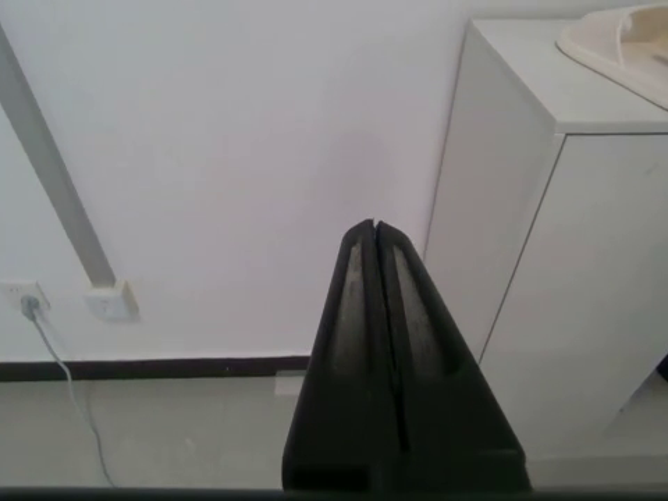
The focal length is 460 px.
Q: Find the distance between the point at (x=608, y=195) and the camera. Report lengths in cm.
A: 41.2
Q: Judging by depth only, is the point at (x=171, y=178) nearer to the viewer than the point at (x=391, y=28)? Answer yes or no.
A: No.
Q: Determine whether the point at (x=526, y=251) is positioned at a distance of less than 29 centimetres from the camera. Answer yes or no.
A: No.
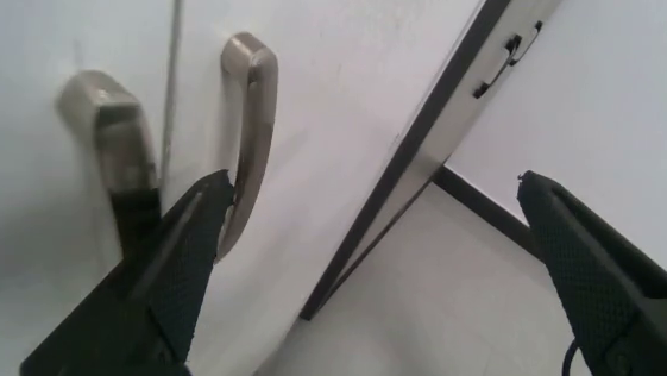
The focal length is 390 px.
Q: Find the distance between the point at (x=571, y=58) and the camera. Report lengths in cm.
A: 82.7
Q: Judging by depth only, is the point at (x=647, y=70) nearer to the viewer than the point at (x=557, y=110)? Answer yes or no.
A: Yes.
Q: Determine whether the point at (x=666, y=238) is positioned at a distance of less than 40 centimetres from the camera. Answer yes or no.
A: No.
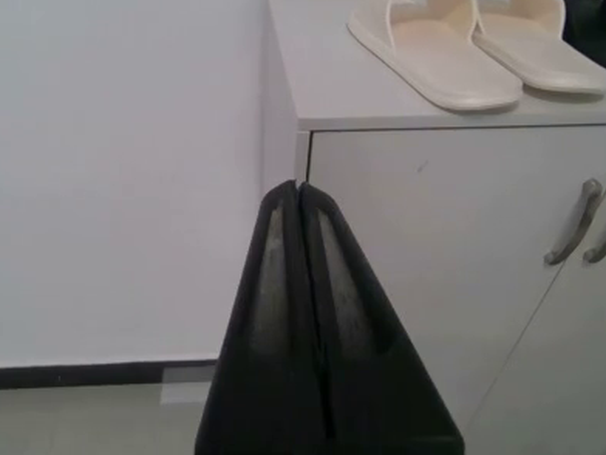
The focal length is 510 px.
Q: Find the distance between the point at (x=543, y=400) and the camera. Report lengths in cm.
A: 71.2
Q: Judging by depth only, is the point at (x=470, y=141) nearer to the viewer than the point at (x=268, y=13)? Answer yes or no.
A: Yes.
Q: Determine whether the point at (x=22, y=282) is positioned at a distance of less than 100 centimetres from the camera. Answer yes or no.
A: Yes.
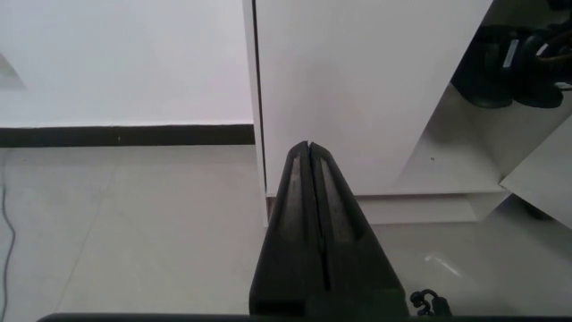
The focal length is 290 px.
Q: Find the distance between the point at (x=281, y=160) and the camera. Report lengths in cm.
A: 49.0
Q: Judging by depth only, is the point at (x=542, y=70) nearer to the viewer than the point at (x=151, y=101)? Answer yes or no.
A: Yes.
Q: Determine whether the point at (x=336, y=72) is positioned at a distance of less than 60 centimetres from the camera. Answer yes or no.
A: Yes.
